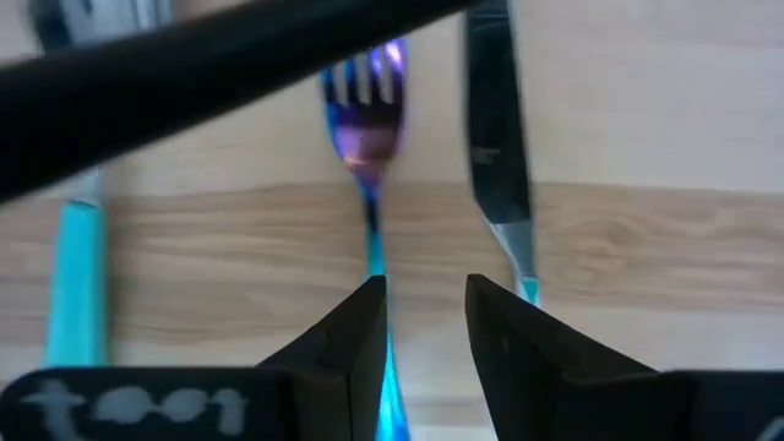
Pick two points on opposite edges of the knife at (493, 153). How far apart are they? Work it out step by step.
True span ~ 1.8 cm
Opposite edges: (469, 156), (524, 151)
Span in the image = sqrt((524 - 469)**2 + (156 - 151)**2) = 55 px
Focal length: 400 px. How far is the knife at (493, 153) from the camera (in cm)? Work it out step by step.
Depth = focal length * true span / span in the image = 400 * 1.8 / 55 = 13.1 cm
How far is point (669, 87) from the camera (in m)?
0.122
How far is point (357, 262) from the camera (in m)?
0.146
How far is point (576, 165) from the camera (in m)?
0.132
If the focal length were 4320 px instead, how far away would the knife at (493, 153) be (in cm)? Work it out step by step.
Depth = focal length * true span / span in the image = 4320 * 1.8 / 55 = 141.4 cm
